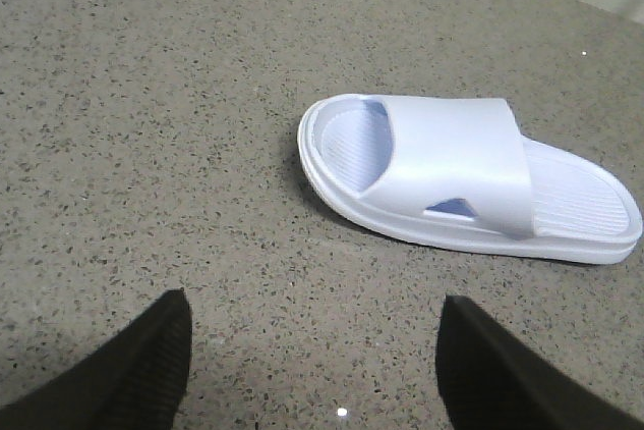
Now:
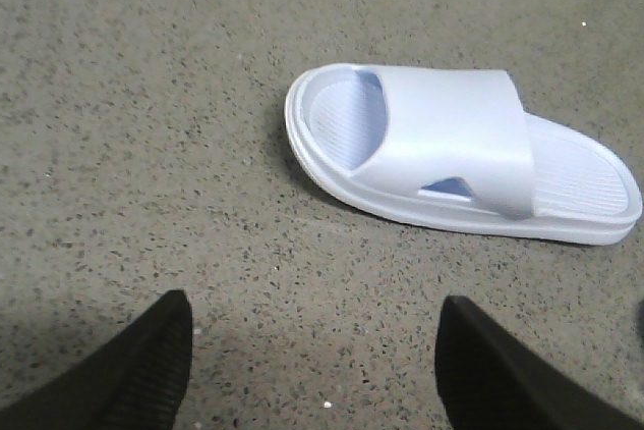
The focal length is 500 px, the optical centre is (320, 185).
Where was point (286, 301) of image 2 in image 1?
[301, 314]
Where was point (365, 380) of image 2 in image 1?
[377, 390]
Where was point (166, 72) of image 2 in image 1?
[189, 104]
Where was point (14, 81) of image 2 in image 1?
[53, 113]
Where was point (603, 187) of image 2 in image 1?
[604, 208]
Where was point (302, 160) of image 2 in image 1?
[314, 183]
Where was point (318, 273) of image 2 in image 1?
[331, 289]
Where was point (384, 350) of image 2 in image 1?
[394, 362]
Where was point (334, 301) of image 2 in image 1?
[346, 315]
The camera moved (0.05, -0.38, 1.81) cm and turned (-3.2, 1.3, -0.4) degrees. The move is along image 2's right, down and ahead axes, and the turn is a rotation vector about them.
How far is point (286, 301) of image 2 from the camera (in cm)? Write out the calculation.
Match in image 1: (301, 314)
Lens distortion: small
Corrected for the turn = (301, 314) rotated by (3.2, -1.3, 0.4) degrees = (289, 285)
Shift in y = 285 - 301 = -16 px
Pixels from centre = 285 - 185 = 100 px
Depth = (focal length * move down - pixels from centre * move ahead) / shift = (500 * (-0.38) - 100 * 1.81) / (-16) = (-190 - 181) / (-16) = -371 / (-16) = 23.2 cm
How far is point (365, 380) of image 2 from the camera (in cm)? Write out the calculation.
Match in image 1: (377, 390)
Lens distortion: small
Corrected for the turn = (377, 390) rotated by (3.2, -1.3, 0.4) degrees = (363, 358)
Shift in y = 358 - 380 = -22 px
Pixels from centre = 358 - 185 = 173 px
Depth = (focal length * move down - pixels from centre * move ahead) / shift = (500 * (-0.38) - 173 * 1.81) / (-22) = (-190 - 313.13) / (-22) = -503.13 / (-22) = 22.9 cm
